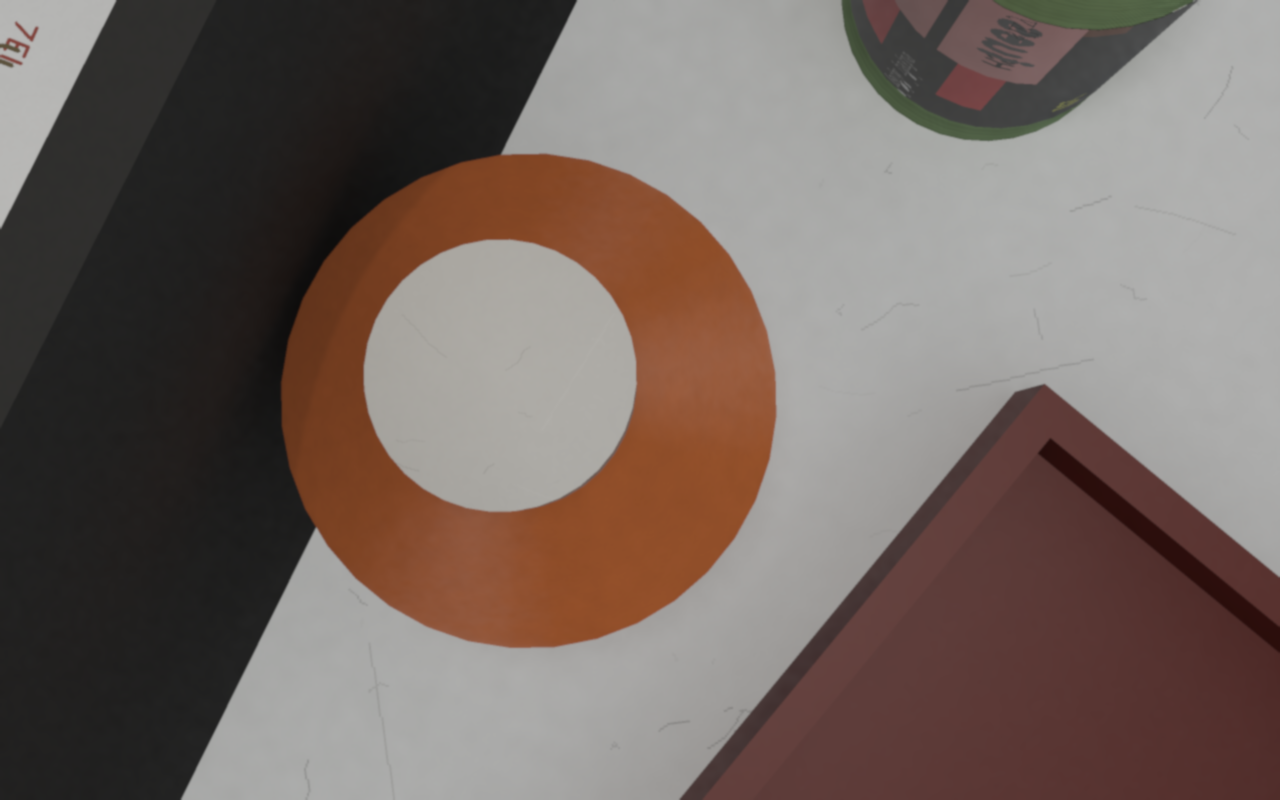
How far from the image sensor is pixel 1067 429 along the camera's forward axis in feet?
1.231

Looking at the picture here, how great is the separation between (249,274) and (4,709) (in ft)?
0.197

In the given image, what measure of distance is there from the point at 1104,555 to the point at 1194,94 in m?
0.096

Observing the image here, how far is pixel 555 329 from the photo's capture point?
0.720ft

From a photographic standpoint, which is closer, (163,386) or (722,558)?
(163,386)

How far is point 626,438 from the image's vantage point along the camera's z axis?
0.242 m

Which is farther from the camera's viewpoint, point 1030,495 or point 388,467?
point 1030,495

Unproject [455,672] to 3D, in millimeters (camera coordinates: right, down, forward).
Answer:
(-37, 55, 403)

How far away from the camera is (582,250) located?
0.822ft

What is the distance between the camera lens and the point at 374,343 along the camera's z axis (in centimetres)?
21.9

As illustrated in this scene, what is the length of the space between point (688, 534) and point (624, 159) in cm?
15.8

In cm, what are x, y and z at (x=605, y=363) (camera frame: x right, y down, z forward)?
(-0.4, -0.4, 21.9)

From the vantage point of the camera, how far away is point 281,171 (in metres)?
0.241

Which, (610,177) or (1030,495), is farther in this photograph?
(1030,495)

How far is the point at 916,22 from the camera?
34.8 cm

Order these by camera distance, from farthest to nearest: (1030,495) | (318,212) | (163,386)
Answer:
1. (1030,495)
2. (318,212)
3. (163,386)

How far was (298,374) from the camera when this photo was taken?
27.0 cm

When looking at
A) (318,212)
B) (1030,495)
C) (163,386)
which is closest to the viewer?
(163,386)

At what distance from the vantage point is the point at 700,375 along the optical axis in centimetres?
25.7

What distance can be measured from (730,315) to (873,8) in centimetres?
12.3

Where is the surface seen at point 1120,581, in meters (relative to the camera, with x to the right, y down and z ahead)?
(0.097, 0.036, 0.401)

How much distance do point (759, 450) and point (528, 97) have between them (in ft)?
0.513
